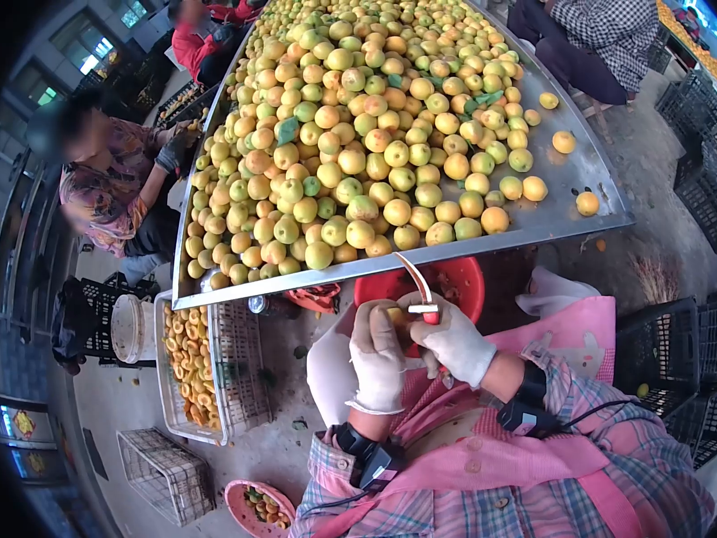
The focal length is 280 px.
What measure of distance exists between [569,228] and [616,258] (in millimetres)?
636

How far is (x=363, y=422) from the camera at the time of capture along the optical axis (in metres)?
0.287

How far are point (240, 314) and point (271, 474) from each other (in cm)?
65.1

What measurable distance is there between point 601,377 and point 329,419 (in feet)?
1.512

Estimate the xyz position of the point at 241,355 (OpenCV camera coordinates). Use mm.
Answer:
(-401, 290, 839)

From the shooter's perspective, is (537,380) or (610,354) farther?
(610,354)

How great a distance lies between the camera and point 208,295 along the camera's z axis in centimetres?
52.9

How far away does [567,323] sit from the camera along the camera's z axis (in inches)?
14.27

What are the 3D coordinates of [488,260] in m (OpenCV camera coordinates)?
(0.418, -0.028, 0.816)

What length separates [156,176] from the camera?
0.651m

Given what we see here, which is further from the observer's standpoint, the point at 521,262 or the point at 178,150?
the point at 521,262

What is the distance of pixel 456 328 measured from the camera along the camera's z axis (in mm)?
283

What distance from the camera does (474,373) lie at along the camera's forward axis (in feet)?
0.876

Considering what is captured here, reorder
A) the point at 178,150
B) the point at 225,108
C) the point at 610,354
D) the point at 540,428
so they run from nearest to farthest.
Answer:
1. the point at 540,428
2. the point at 610,354
3. the point at 178,150
4. the point at 225,108

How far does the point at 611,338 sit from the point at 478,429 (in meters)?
0.274

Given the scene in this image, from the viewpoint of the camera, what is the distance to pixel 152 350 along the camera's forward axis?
2.769ft

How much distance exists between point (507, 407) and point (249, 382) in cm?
83.9

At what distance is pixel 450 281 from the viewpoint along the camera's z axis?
81.5 cm

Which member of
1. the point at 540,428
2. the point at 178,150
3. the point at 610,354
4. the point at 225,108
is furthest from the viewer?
the point at 225,108

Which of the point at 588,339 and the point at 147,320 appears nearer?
the point at 588,339

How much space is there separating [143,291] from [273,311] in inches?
41.35

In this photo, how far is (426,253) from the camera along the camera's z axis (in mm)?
423

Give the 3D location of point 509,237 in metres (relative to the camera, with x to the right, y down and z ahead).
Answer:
(0.245, -0.052, 0.399)
